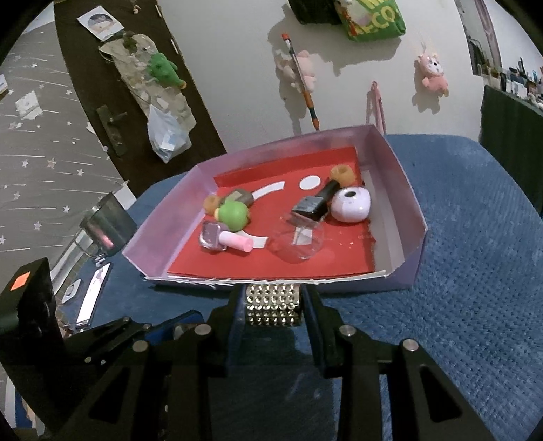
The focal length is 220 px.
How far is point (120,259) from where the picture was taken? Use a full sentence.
As far as I can tell, point (120,259) is 37.2 centimetres from the camera.
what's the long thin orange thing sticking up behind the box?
looks like a pencil
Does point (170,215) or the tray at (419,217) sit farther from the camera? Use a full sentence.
In this photo, of point (170,215) and the tray at (419,217), the more distant one is point (170,215).
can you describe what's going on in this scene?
a black gripper is holding a shiny studded object over a blue-covered surface. in front of it is an open box with a red inside and a mix of small items in it. behind that there's a pale wall with a few things hanging on it, and a dark brown door leaning at an angle in the view.
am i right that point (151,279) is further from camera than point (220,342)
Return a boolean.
true
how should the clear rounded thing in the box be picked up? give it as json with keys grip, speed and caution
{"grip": "light, even pressure on both sides", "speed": "slow", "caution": "it may be fragile or slippery, so don't squeeze hard"}
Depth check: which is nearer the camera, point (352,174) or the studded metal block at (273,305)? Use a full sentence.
From the camera's viewpoint, the closer of point (352,174) and the studded metal block at (273,305) is the studded metal block at (273,305).
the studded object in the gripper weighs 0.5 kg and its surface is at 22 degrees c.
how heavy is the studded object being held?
0.5 kg
